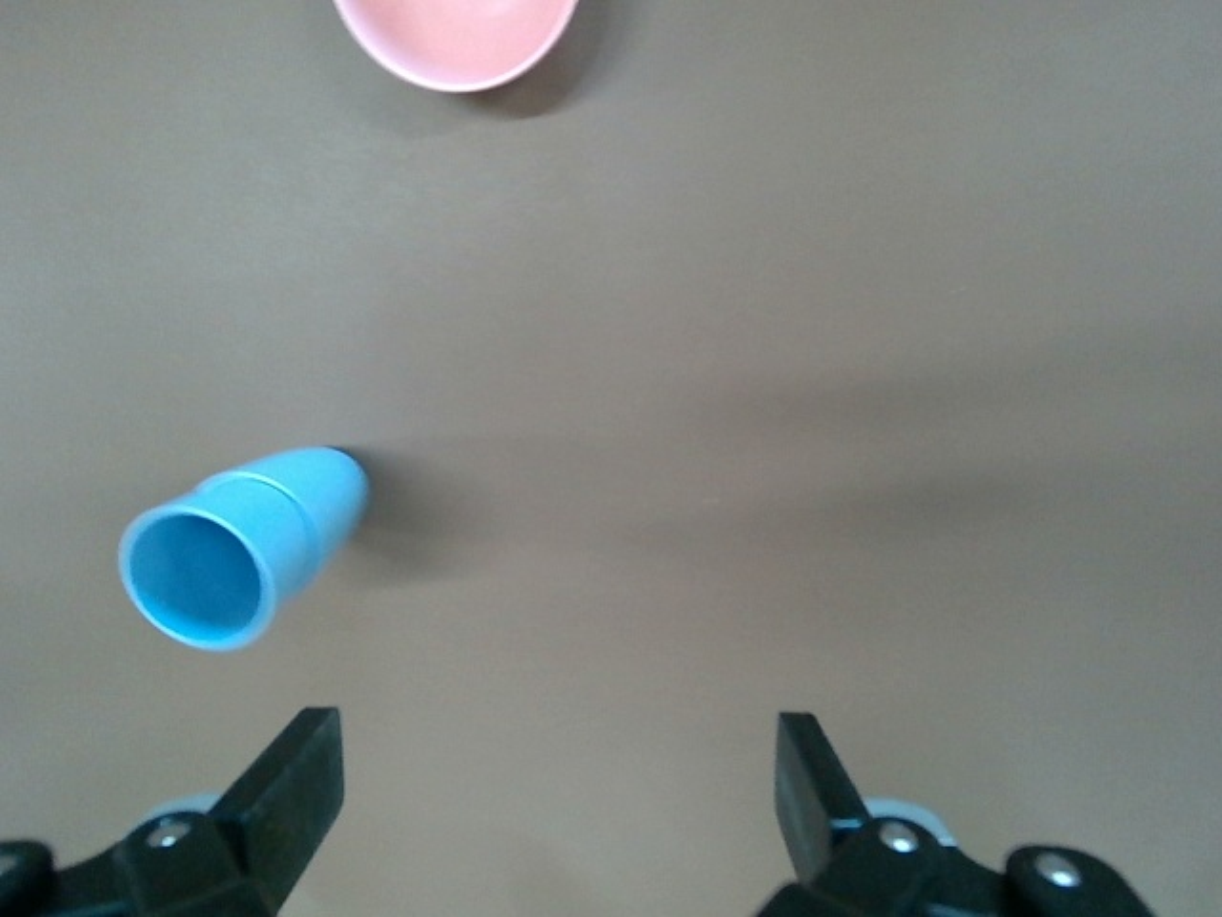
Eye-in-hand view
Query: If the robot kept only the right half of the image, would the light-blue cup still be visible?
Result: no
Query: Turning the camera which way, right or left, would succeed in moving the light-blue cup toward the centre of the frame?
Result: left
